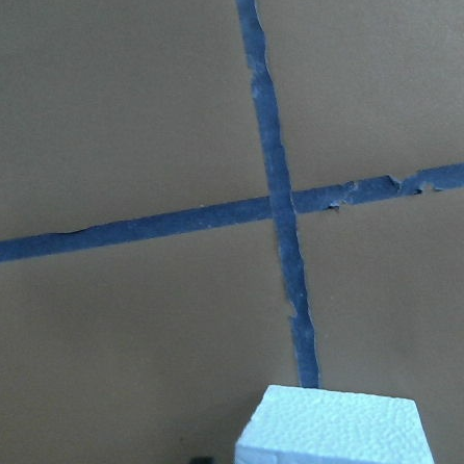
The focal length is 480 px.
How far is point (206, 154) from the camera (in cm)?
21.2
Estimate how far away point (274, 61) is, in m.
0.211
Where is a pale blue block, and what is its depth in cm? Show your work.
Pixel: (299, 424)
Edge pixels: (248, 424), (420, 424)
Apparent span = 420 - 248 = 172 px
True span ≈ 5.9 cm
Depth = focal length * true span / apparent span = 480 * 5.9 / 172 = 16.5 cm
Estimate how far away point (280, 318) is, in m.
0.204
